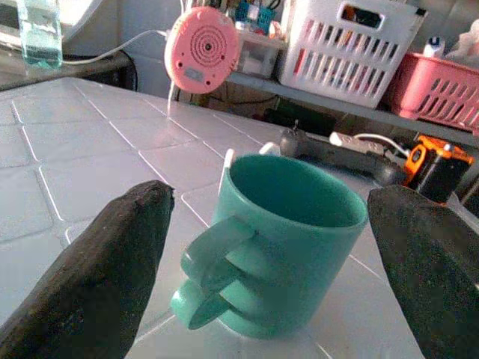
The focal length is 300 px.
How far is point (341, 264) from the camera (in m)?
0.17
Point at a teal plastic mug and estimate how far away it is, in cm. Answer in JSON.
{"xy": [288, 243], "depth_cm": 14.4}
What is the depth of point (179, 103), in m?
0.62
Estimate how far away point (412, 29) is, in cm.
56.0
